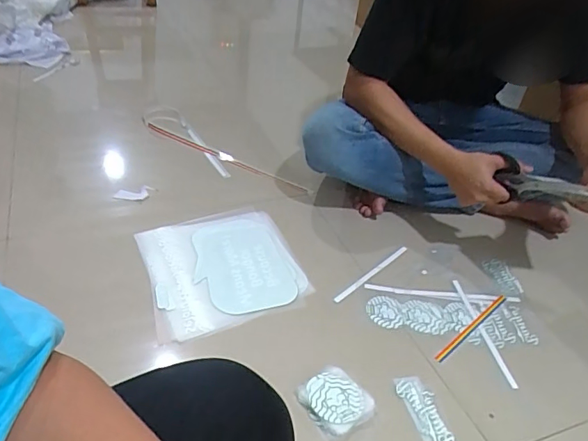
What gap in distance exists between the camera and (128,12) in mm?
1883

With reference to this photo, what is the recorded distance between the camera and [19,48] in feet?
4.031

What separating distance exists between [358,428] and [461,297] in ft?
1.094

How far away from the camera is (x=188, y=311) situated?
0.738m

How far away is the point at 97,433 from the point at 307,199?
842 mm

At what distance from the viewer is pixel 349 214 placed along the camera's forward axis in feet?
3.316

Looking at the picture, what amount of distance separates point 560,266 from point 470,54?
470 millimetres

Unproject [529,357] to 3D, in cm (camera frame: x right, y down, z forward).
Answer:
(36.5, 21.5, 76.7)

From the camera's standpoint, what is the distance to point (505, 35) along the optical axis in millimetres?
1022

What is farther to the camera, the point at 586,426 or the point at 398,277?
the point at 398,277

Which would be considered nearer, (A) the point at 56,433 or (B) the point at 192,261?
(A) the point at 56,433

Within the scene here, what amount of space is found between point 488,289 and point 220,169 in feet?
1.917

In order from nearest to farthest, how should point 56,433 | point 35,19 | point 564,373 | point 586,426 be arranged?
point 56,433 → point 586,426 → point 564,373 → point 35,19

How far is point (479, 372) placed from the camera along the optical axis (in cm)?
73.1

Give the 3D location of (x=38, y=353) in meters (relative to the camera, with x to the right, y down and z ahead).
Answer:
(-0.163, 0.084, 0.288)

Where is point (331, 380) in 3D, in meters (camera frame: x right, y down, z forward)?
(0.052, 0.226, 0.669)

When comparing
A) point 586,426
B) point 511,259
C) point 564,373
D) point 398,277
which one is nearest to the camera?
point 586,426

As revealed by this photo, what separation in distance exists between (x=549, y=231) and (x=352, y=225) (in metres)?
0.398

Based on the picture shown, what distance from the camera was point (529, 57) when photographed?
3.504 ft

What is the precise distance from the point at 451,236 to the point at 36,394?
86.5cm

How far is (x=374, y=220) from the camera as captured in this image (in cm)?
100.0

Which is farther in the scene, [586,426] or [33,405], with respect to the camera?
[586,426]

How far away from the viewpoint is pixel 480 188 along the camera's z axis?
31.77 inches
